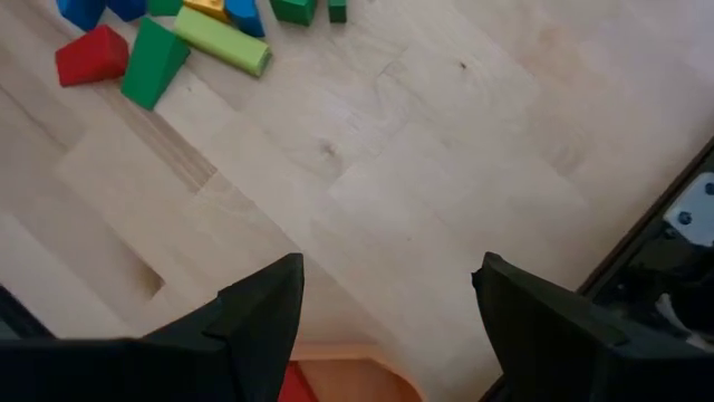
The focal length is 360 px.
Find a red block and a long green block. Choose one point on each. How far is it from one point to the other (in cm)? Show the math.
Red block: pixel (93, 59), depth ≈ 27.7 cm
Long green block: pixel (160, 54), depth ≈ 27.9 cm
Offset across the image ≈ 5.1 cm
Depth offset = 27.9 - 27.7 = 0.2 cm
Straight-line distance = √(offset across the image² + depth offset²) = √(5.1² + 0.2²) = 5.1 cm
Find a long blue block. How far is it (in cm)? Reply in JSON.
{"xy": [249, 16], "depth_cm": 26.9}
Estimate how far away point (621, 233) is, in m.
0.292
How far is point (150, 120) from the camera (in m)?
0.294
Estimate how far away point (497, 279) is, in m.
0.092
